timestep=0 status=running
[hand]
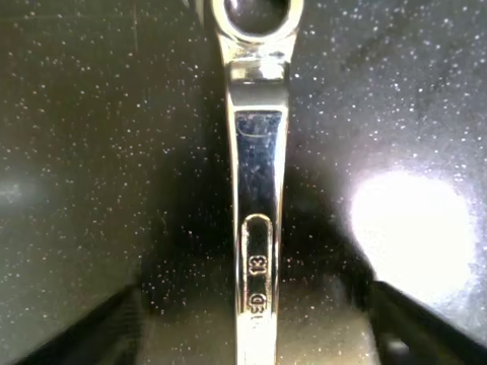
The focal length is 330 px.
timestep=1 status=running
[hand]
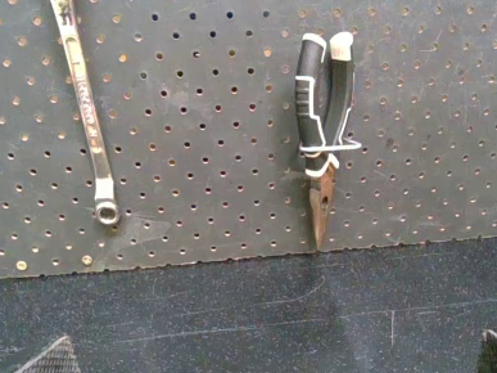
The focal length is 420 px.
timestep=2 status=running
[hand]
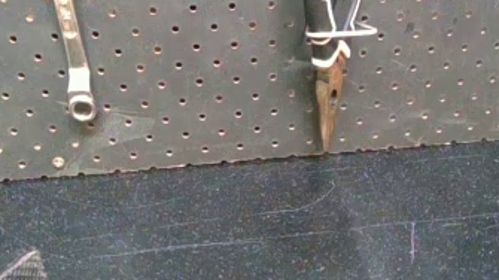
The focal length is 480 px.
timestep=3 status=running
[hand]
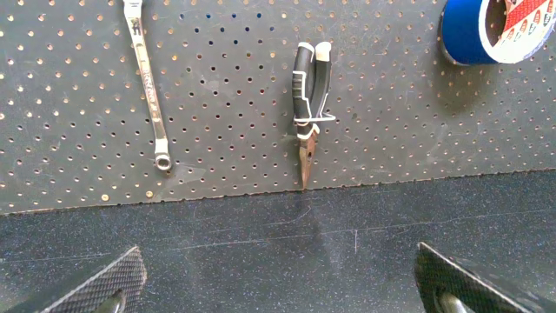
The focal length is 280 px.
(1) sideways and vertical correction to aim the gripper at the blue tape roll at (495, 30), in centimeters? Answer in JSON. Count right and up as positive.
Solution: {"right_cm": 24.1, "up_cm": 6.0}
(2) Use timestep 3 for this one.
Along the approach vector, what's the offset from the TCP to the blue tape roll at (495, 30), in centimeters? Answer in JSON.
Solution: {"value_cm": 30.2}
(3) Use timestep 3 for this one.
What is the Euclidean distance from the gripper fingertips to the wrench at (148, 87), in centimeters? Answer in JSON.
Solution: {"value_cm": 25.7}
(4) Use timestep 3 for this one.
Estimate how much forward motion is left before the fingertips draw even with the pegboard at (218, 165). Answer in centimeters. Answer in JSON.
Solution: {"value_cm": 22.7}
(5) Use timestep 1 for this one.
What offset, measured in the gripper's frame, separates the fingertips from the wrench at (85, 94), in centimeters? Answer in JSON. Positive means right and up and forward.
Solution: {"right_cm": -14.1, "up_cm": 1.3, "forward_cm": 21.4}
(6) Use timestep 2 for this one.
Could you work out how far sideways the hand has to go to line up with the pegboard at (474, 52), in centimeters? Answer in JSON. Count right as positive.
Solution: {"right_cm": 13.5}
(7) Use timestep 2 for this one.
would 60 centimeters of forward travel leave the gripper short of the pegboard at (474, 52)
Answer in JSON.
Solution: {"value": false}
